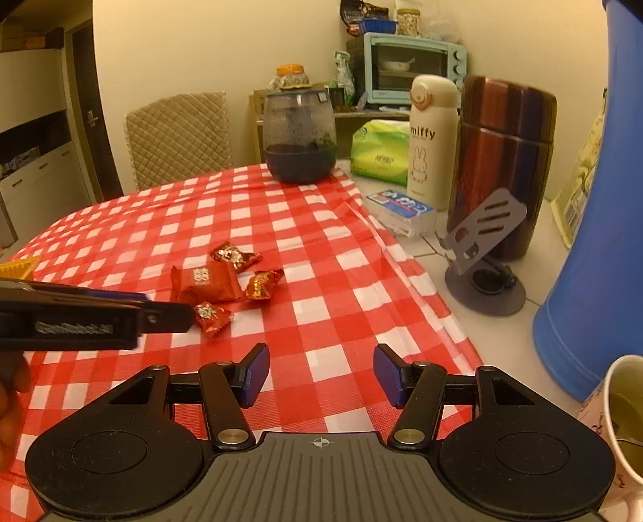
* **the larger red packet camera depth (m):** 0.258
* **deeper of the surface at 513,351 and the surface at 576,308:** surface at 513,351
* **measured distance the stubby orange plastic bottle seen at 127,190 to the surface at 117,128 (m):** No stubby orange plastic bottle in view
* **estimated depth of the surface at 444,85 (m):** 0.296
